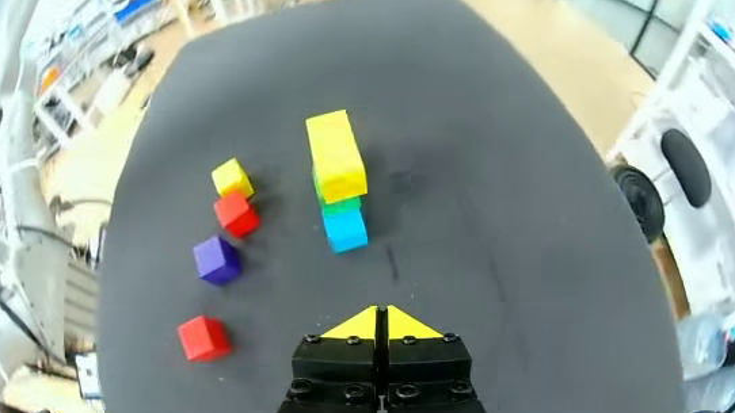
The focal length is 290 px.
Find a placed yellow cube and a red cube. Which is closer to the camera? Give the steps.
Placed yellow cube: at (339, 171), depth ≈ 17.5 cm
Red cube: at (237, 215), depth ≈ 22.6 cm
Compare the depths: 17.5 < 22.6
Closer: placed yellow cube
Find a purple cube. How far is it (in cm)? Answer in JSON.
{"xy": [216, 256], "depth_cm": 20.7}
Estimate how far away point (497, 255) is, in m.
0.24
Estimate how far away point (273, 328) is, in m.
0.21
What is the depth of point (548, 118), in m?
0.33
